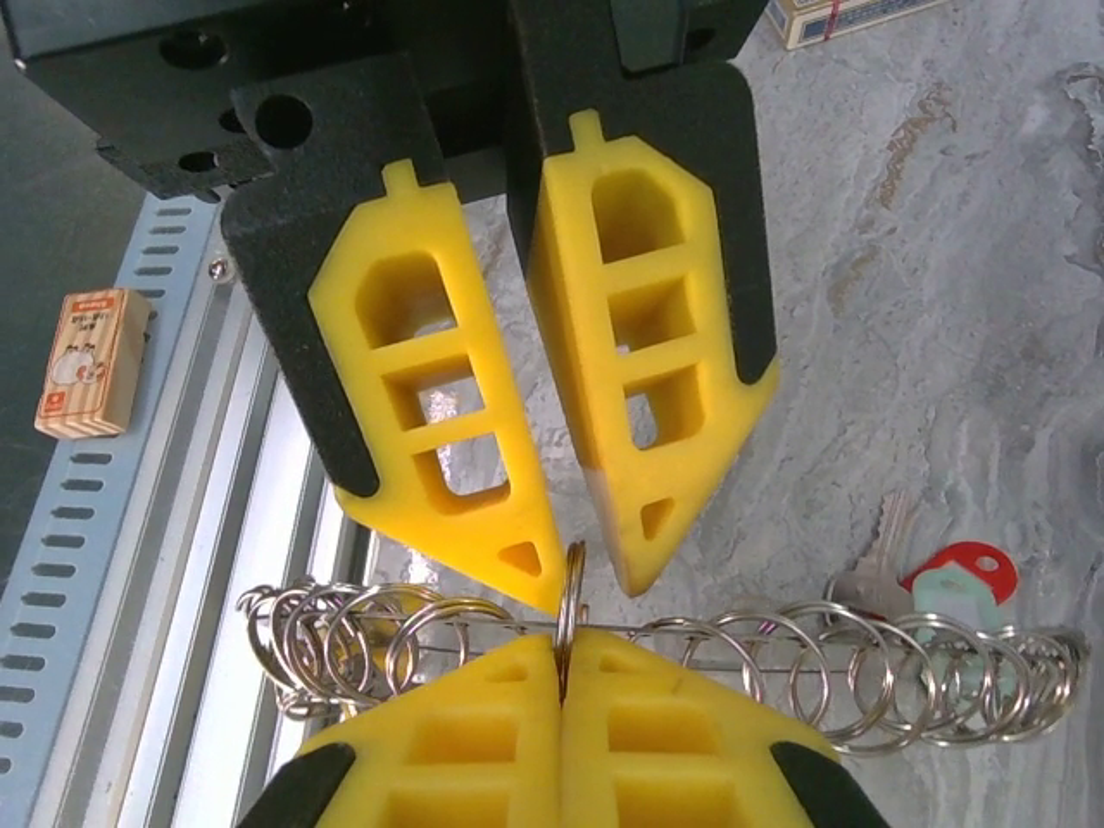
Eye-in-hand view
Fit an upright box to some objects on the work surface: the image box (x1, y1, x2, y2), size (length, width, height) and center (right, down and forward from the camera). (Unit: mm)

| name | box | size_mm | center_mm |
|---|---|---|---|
| small cardboard box | [34, 288, 152, 438] | [60, 32, 18] | [-182, -18, 271] |

